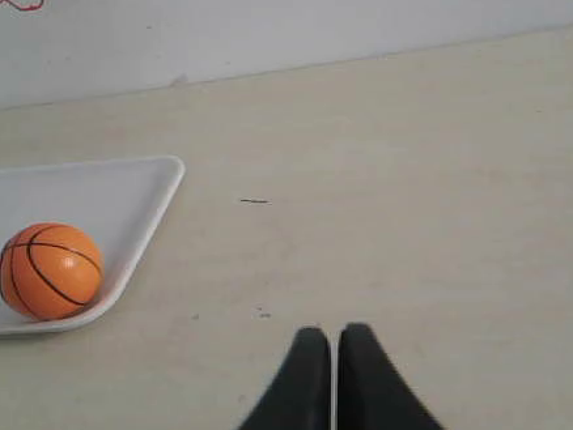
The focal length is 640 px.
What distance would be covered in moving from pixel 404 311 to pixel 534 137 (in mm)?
201

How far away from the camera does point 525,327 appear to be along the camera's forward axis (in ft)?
1.100

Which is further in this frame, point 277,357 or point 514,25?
point 514,25

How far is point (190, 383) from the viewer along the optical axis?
357 millimetres

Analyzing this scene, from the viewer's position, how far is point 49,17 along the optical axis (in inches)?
26.15

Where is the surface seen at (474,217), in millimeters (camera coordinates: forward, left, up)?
(417, -123, -2)

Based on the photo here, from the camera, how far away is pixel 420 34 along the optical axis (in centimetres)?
63.7

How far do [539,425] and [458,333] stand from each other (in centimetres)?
6.6

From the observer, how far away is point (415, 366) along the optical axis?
331mm

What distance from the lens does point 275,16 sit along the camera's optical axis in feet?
2.097

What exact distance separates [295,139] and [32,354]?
10.37 inches

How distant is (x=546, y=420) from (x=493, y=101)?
315 millimetres

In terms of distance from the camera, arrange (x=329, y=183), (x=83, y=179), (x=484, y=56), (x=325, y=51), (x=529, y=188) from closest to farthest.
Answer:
(x=529, y=188)
(x=329, y=183)
(x=83, y=179)
(x=484, y=56)
(x=325, y=51)

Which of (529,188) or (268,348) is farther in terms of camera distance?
(529,188)

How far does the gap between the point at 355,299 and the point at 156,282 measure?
0.446 feet

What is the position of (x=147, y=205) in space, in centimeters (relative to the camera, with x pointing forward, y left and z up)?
(50.7, 10.7, 0.7)

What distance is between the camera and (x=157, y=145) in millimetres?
595

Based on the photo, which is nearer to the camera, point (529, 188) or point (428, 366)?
point (428, 366)

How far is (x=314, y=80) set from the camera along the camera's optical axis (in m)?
0.643

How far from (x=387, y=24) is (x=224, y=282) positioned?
1.137 feet

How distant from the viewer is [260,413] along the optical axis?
0.287 ft

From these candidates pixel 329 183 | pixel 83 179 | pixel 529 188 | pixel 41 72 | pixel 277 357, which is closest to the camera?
pixel 277 357

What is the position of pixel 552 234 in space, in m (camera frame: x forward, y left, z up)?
(0.388, -0.164, -0.012)
